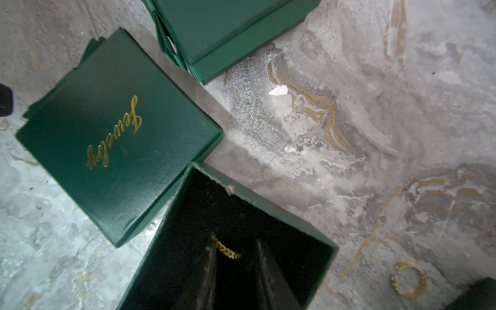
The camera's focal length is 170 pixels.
How wide does the lid seen at x=116, y=131 measure? (Unit: centimeters)
8.1
Checking: how far is the lid seen at x=116, y=131 from my camera right now? (Unit: centimeters)
9.7
